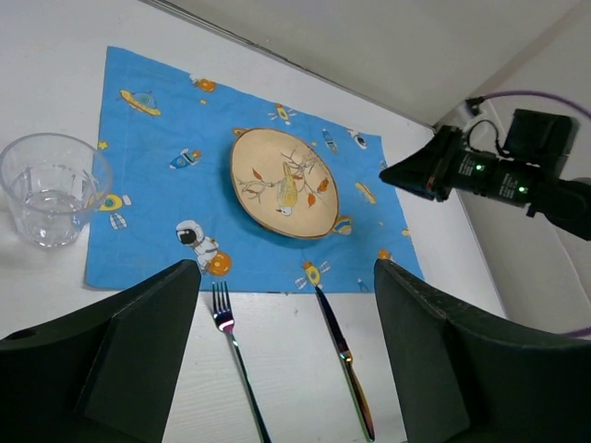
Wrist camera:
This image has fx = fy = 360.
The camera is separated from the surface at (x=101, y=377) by 77 millimetres.
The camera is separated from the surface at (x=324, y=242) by 575 millimetres.
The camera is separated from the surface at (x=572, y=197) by 399 millimetres.
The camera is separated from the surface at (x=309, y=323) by 494 millimetres.
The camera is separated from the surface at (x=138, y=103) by 494 millimetres.
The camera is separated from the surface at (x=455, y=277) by 753 millimetres.
